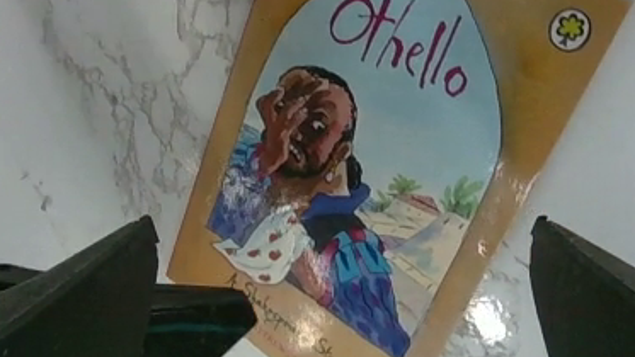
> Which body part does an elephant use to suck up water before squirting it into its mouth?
An elephant uses its trunk.
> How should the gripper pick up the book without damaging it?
Grip it gently, without bending the cover.
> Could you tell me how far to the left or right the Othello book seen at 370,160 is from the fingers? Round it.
Right by 1 cm
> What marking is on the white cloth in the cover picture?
Red heart-like shapes.
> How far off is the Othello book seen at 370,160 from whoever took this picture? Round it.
26 cm
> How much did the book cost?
Can't tell from the photo.
